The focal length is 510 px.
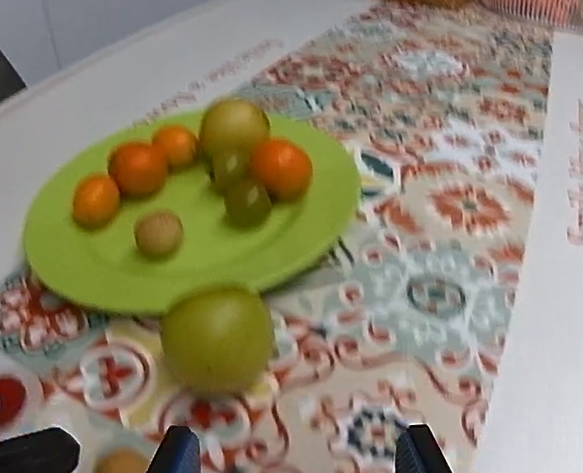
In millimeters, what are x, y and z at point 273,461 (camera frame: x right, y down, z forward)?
(-8, 92, 196)

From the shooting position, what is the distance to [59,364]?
0.786 feet

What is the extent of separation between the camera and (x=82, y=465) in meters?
0.19

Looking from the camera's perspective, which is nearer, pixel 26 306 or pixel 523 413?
pixel 523 413

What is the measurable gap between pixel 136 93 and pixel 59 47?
80.1cm

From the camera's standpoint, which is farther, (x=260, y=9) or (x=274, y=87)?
(x=260, y=9)

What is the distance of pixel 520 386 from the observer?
21.7 centimetres

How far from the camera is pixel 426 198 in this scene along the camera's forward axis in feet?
1.11

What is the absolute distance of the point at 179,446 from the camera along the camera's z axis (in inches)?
4.14

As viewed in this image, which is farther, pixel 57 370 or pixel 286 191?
pixel 286 191

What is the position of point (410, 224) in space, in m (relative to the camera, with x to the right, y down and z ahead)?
(0.075, -0.008, 0.315)

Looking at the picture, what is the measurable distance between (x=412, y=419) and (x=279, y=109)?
320mm

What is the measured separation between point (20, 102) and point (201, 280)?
0.45 metres

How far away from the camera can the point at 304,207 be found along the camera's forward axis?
311 millimetres

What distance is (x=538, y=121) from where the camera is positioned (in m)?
0.43

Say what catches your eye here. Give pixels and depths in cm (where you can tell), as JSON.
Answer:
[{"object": "large green fruit", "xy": [217, 338], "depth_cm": 19.8}, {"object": "small brown fruit", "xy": [118, 470]}, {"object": "green plate", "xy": [323, 220], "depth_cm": 29.1}]

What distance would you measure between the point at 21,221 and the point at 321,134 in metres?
0.23

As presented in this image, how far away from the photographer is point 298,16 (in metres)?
0.73
